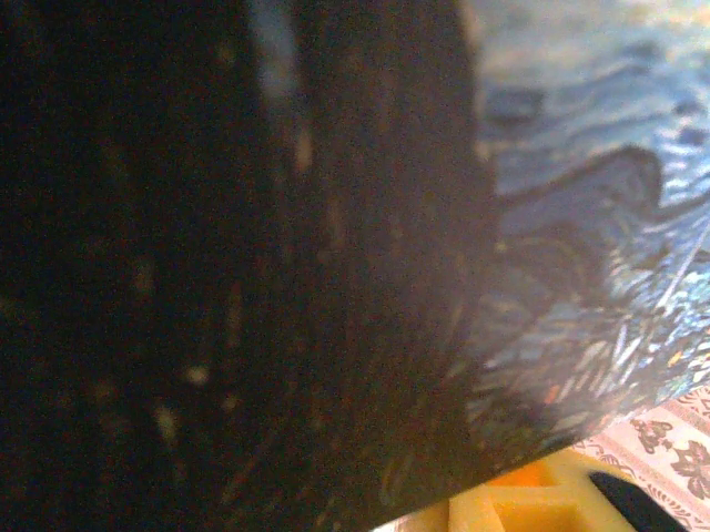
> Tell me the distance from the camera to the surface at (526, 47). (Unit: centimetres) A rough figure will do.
4 cm
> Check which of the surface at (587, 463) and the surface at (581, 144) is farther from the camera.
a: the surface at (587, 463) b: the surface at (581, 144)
a
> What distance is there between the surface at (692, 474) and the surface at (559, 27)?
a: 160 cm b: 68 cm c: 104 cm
b
